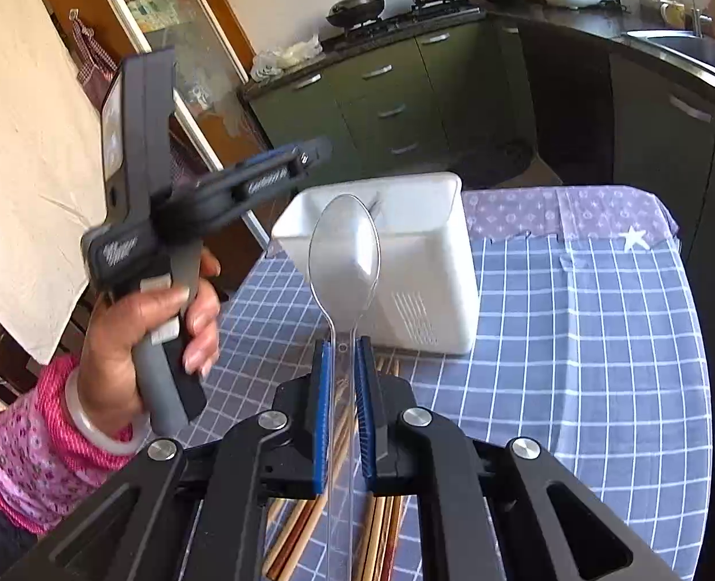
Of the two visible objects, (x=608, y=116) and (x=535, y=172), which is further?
(x=535, y=172)

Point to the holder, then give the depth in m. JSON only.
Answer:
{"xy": [432, 255], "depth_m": 0.223}

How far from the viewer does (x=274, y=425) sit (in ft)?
0.257

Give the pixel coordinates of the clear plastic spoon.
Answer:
(345, 255)

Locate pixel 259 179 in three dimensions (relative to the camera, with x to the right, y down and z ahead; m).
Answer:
(-0.045, -0.051, 0.154)

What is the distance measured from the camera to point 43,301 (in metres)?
0.691

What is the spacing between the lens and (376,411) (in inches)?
3.34

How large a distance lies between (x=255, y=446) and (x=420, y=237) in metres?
0.169

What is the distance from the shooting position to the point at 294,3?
5.030 ft

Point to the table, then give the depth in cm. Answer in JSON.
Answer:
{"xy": [597, 345], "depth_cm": 26.5}

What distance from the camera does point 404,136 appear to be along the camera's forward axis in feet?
5.589

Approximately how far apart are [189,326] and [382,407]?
13.4cm

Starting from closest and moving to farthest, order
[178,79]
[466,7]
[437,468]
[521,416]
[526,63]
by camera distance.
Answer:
[437,468] < [521,416] < [178,79] < [526,63] < [466,7]

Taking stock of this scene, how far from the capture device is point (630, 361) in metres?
0.240

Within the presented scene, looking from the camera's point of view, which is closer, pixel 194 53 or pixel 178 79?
pixel 178 79

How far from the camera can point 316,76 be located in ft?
4.749

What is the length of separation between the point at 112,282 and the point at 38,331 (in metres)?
0.922

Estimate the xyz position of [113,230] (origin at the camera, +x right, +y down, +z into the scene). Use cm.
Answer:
(-10.7, -2.5, 12.6)

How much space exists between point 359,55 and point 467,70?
53.5cm

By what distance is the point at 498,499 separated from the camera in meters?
0.067
